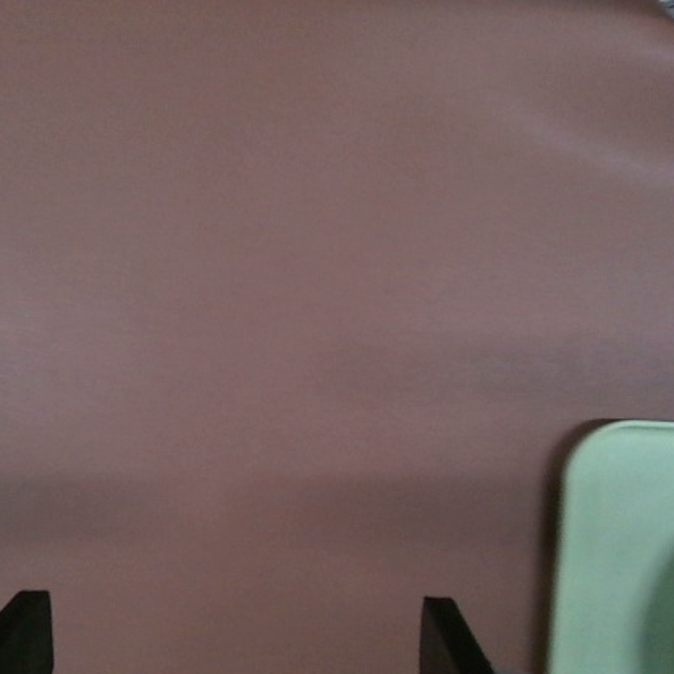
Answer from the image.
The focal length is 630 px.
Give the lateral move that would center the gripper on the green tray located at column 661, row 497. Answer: Right by 0.227 m.
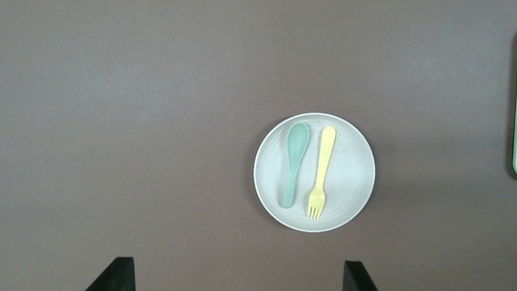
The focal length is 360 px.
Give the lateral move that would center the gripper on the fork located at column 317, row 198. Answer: Right by 0.103 m.
